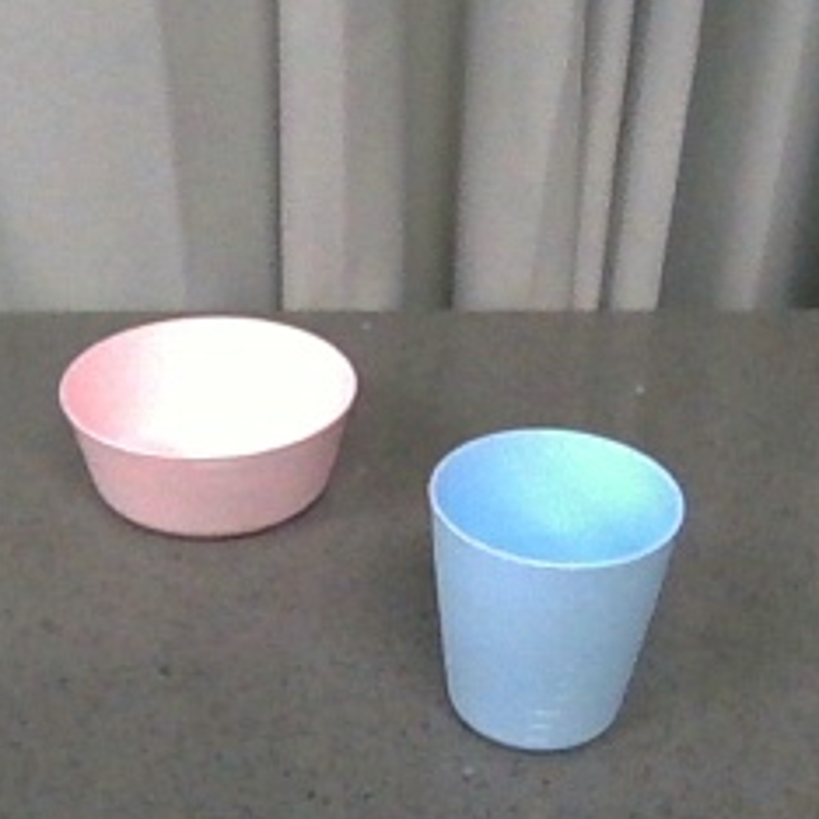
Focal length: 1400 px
What gripper opening do I need for the cup at (554, 523) in m?
Answer:
0.069
What gripper opening do I need for the pink bowl in m?
Answer:
0.115
What's the biggest dimension of the cup at (554, 523) in m?
Answer:
0.106
Is it the pink bowl or the cup at (554, 523) that's farther from the camera?
Answer:
pink bowl
Checking: how far is the pink bowl at (204, 418) from the cup at (554, 523) in m?
Answer:
0.216
